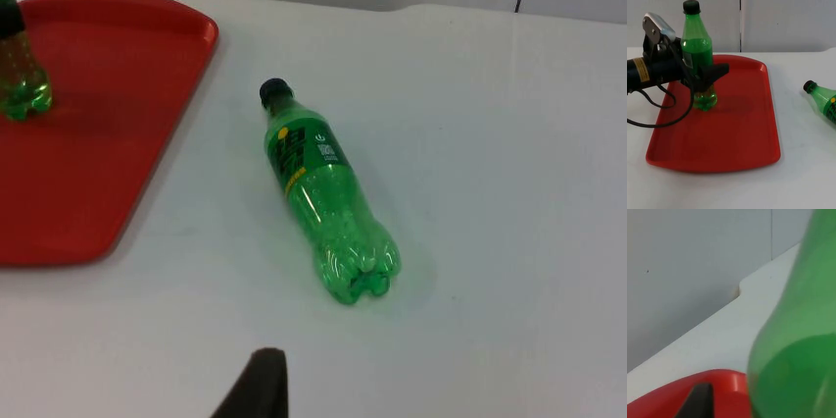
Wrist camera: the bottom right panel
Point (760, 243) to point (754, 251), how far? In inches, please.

~0.8in

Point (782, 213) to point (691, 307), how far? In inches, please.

~10.3in

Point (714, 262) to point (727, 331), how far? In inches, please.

~4.5in

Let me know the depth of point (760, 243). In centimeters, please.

~58.8cm

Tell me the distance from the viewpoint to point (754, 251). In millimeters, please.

~578mm

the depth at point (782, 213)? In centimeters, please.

~62.7cm

